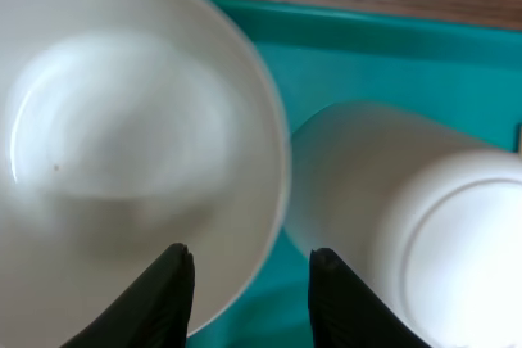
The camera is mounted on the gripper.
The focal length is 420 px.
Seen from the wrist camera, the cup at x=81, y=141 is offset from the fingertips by seven centimetres to the left.
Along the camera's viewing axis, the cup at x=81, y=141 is sixteen centimetres out.
